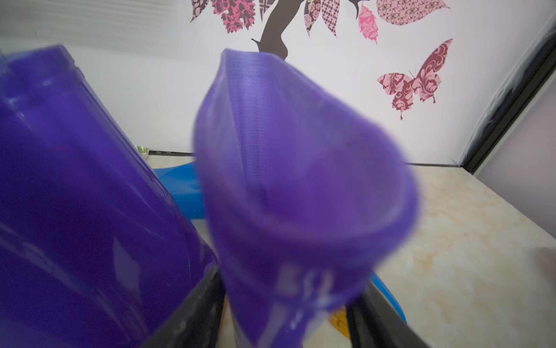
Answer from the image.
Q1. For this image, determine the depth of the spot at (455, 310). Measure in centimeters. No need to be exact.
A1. I'd say 27 cm.

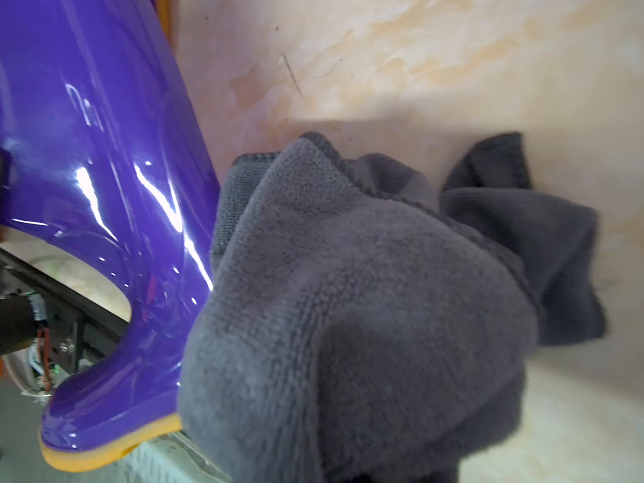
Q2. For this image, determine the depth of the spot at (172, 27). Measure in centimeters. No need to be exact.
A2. I'd say 23 cm.

